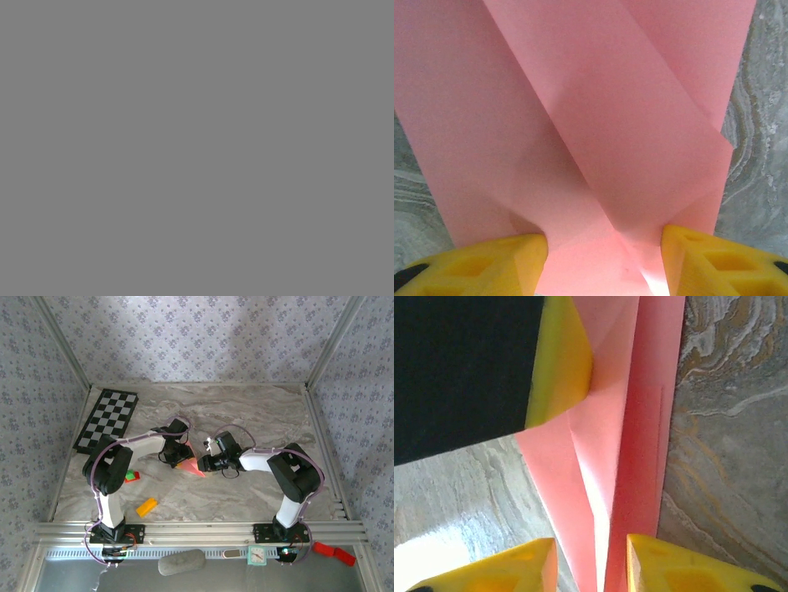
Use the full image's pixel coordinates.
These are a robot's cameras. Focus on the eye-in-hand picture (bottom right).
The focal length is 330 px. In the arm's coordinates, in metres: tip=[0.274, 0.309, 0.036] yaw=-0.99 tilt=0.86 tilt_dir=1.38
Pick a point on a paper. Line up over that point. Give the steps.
Paper: at (613, 436)
Spot straight below the gripper: (625, 540)
Error right in the picture ≈ -0.001 m
Error up in the picture ≈ 0.034 m
Picture right, in the arm's axes = (cos(yaw), sin(yaw)) = (cos(-0.99), sin(-0.99)) = (0.549, -0.836)
Picture up, in the arm's axes = (-sin(yaw), cos(yaw)) = (0.836, 0.549)
Move = error right × picture right + error up × picture up = -0.001 × (0.549, -0.836) + 0.034 × (0.836, 0.549) = (0.028, 0.020) m
New position = tip + move = (0.274, 0.309) + (0.028, 0.020) = (0.302, 0.329) m
Length of the move = √(0.028² + 0.020²) = 0.034 m
Lined up before the move (within 0.02 m)? 0.034 ≥ 0.02, so no
